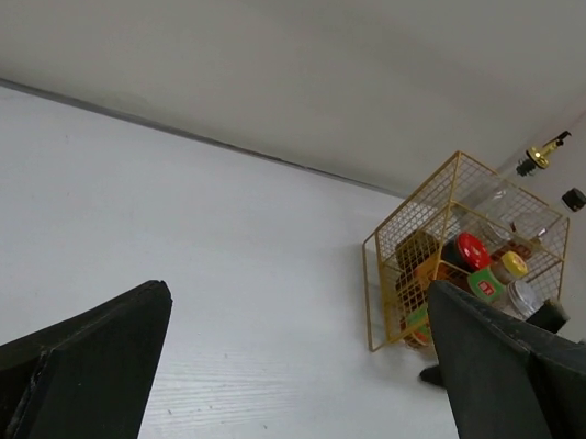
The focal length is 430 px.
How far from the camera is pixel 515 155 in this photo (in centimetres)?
95.3

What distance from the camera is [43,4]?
0.538 metres

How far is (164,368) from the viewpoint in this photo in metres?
0.452

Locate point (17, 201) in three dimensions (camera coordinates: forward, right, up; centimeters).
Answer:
(49.0, -30.6, 2.0)

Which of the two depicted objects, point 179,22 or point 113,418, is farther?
point 179,22

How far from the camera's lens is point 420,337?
1.882ft

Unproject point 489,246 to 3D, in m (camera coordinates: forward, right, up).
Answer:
(0.644, 0.304, -0.041)

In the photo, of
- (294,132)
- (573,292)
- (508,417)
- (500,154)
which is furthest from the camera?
(500,154)

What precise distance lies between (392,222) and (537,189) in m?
0.405

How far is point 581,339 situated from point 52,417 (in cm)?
95.8

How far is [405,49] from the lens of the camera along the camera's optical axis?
683 millimetres

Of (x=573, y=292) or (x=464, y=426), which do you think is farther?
(x=573, y=292)

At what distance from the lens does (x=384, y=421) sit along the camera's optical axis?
54.7 centimetres

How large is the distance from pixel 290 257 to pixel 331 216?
0.485 ft

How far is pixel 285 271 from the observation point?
625mm

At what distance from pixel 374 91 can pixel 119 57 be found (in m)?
0.398

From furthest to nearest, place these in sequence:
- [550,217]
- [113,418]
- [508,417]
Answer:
[550,217] → [113,418] → [508,417]

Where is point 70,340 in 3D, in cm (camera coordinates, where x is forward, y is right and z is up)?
(9.1, -4.7, -2.6)

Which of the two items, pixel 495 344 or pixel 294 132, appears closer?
pixel 495 344

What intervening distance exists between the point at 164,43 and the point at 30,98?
7.44 inches

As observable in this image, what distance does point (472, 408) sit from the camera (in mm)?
105

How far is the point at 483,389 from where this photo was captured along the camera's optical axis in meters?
0.099

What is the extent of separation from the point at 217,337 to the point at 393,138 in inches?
20.74
